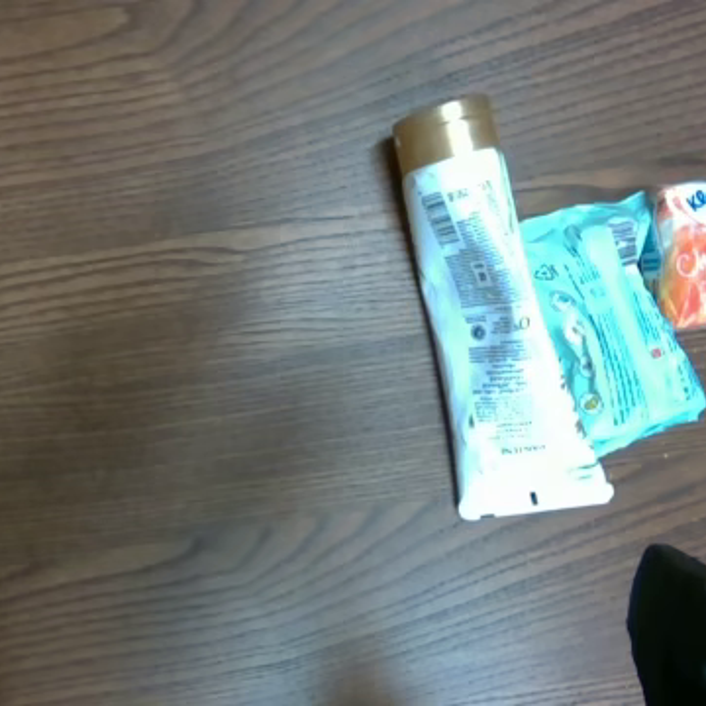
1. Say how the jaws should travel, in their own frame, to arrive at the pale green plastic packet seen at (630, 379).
Right 174 mm, down 79 mm, forward 209 mm
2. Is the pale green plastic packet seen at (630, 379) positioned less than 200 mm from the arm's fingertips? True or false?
False
